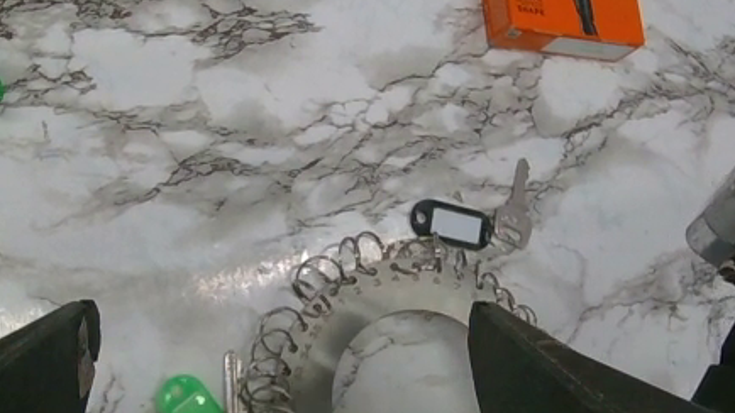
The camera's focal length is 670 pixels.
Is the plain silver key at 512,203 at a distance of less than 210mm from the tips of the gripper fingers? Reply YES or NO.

NO

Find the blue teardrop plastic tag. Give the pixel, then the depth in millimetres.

no blue teardrop plastic tag in view

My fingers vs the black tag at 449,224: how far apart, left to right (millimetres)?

right: 81mm

